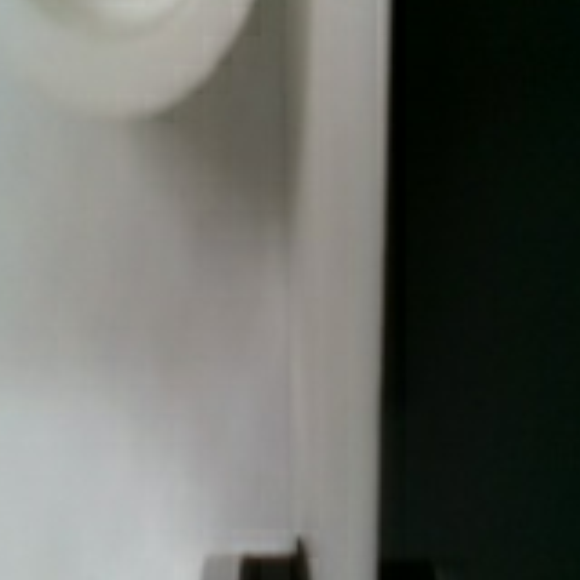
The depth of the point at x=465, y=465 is 12 cm.
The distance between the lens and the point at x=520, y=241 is 11 cm.
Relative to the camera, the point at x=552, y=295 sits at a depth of 11 cm.
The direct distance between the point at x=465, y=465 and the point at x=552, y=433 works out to 2 cm.
